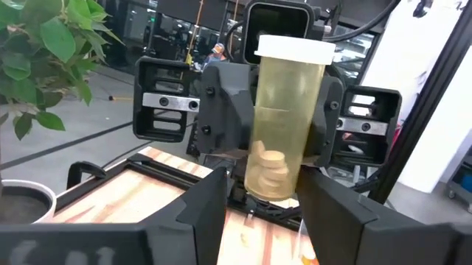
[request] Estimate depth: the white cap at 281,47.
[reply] 7.8 cm.
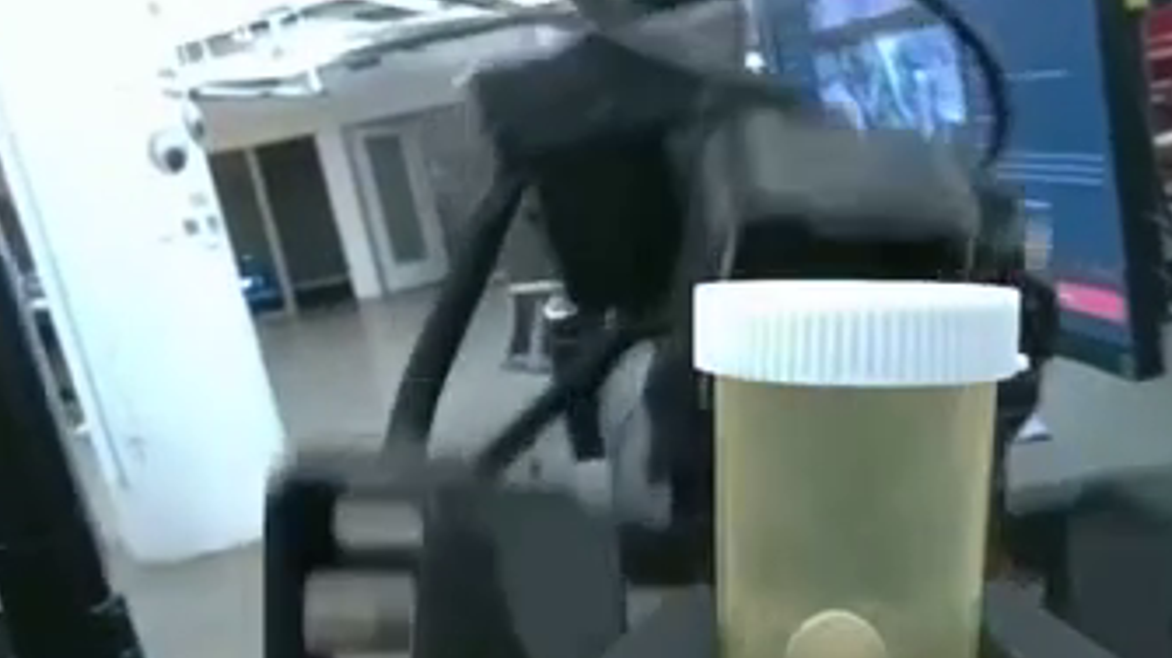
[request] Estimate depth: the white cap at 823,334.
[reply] 8.5 cm.
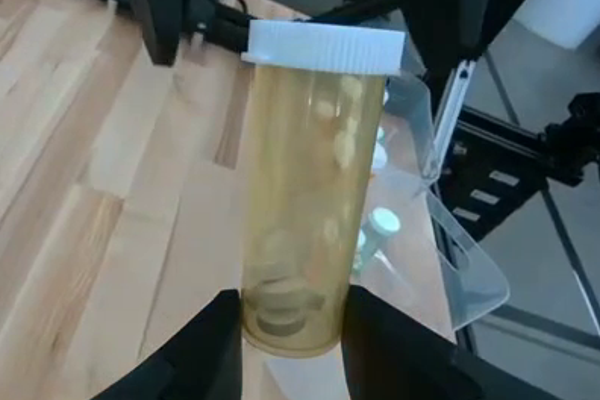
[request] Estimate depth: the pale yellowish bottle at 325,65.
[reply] 7.8 cm.
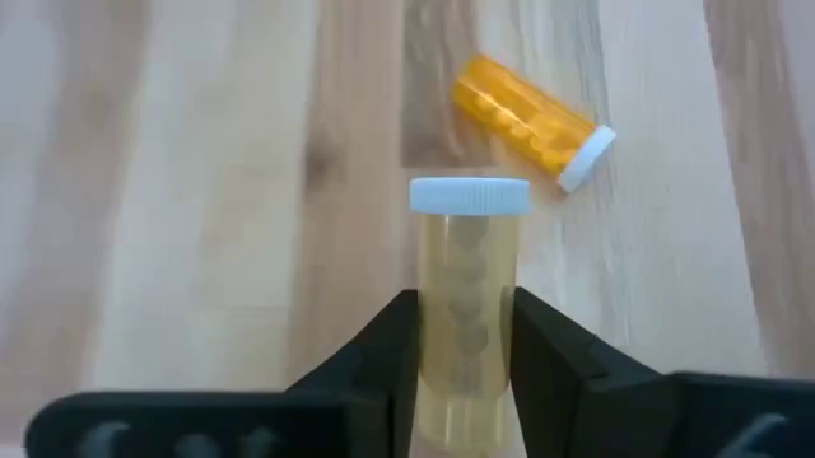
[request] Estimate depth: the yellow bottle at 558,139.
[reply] 16.0 cm.
